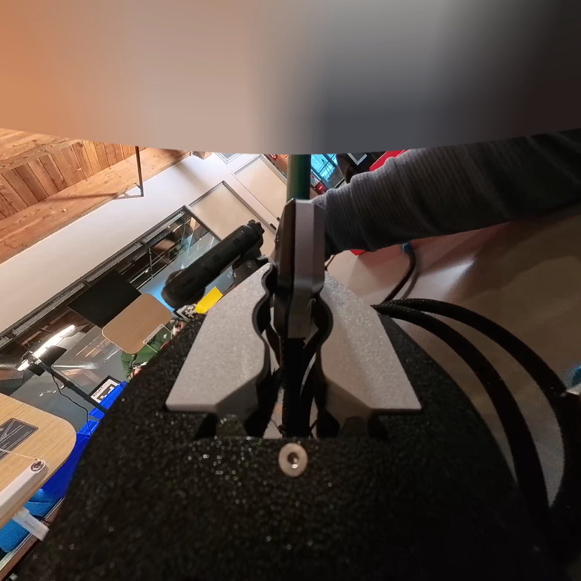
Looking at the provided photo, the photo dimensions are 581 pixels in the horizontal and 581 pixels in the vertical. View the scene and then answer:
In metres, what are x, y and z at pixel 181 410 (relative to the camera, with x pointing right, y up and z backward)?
(-0.028, -0.031, -0.062)

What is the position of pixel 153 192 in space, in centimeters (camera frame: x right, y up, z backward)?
(-223.5, 159.6, -398.7)

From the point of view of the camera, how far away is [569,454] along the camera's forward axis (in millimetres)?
87

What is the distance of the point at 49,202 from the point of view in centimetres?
321.8

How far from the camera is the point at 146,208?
3870mm

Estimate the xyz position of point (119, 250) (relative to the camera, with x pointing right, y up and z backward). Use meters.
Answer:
(-2.491, 0.587, -3.542)

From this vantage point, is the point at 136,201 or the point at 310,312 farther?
the point at 136,201

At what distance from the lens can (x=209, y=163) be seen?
4622mm

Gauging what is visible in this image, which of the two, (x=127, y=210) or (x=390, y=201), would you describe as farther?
(x=127, y=210)

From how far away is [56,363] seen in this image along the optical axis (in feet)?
9.89

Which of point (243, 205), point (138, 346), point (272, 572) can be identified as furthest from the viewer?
point (243, 205)

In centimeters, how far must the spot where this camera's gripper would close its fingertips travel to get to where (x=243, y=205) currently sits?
499.9

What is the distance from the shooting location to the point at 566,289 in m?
0.14

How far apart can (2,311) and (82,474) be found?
4.30 metres

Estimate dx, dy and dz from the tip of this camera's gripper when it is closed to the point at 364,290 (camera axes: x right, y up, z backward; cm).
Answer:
(11.0, -1.5, -21.2)

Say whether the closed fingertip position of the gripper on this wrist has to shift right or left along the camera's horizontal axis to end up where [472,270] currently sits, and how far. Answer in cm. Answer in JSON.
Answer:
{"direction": "right", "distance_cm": 16.1}

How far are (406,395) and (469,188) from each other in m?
0.22

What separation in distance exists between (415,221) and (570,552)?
0.23m

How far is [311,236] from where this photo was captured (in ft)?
0.29

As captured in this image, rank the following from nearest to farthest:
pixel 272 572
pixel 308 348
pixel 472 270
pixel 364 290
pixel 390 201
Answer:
1. pixel 272 572
2. pixel 308 348
3. pixel 472 270
4. pixel 390 201
5. pixel 364 290

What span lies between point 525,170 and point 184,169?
5.08 metres

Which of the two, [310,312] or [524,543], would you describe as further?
[310,312]

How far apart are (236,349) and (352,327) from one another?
0.04m

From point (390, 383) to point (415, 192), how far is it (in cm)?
22.8

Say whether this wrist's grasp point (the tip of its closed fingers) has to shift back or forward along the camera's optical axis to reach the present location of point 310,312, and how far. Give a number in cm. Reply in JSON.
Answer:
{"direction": "back", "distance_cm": 4.8}

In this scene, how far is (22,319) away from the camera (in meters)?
2.88

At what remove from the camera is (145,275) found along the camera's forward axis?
3.69 m
